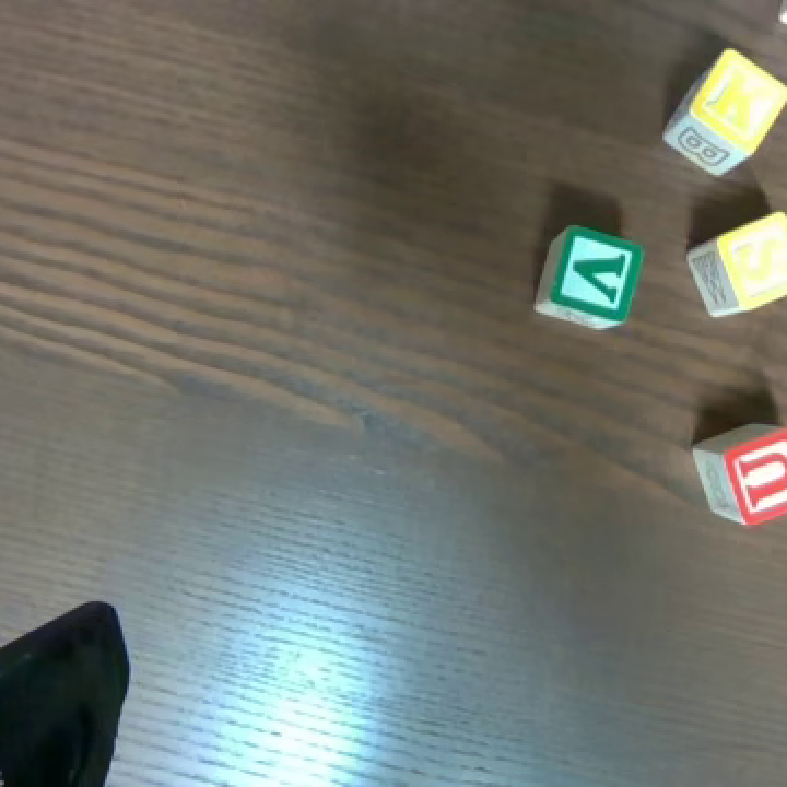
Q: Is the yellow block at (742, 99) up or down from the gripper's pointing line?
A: Move the gripper up.
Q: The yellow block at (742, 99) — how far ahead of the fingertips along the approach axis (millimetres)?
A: 217 mm in the pointing direction.
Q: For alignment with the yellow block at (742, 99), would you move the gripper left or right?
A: Looks like right.
